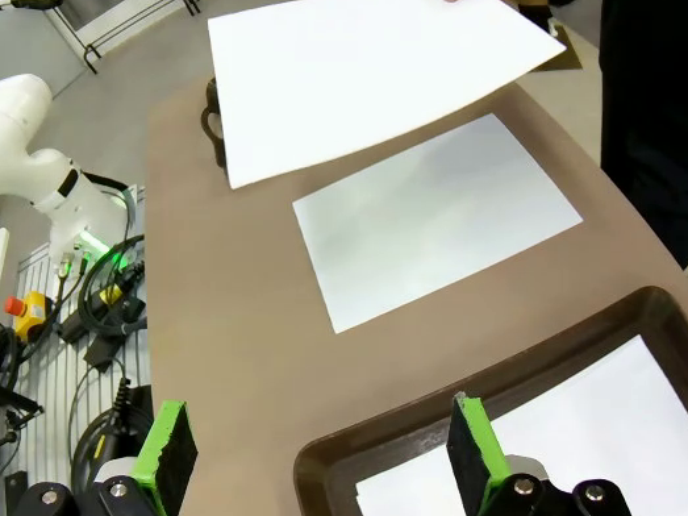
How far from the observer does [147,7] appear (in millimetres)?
3717

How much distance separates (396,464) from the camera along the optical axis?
40.5 centimetres

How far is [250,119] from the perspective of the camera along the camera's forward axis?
392 millimetres

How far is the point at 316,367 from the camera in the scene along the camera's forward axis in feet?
1.60

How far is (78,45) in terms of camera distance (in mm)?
3669

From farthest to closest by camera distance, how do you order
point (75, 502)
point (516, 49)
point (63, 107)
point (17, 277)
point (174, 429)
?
point (63, 107) > point (17, 277) > point (516, 49) > point (174, 429) > point (75, 502)

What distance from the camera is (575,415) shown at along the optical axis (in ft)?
1.24

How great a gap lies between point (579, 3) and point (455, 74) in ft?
8.02

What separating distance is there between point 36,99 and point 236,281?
545 millimetres

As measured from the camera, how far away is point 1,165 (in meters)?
0.65

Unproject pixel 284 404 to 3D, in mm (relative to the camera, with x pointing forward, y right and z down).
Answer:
(475, -60, 152)

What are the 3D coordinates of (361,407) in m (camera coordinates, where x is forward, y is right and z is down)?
(0.451, 0.018, 0.146)

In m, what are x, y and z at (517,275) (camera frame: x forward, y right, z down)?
(0.477, 0.182, 0.018)

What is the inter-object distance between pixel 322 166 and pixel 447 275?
0.25m

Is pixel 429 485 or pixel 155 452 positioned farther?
pixel 429 485

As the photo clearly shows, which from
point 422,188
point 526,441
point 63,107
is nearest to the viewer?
point 526,441

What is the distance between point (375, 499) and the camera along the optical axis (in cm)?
39.3

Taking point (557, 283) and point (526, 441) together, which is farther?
point (557, 283)

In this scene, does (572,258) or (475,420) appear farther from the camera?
(572,258)

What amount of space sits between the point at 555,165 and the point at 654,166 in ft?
0.68

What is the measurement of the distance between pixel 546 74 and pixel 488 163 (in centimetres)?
168.2

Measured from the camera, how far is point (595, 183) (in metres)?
0.50

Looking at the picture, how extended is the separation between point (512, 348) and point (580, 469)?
136mm
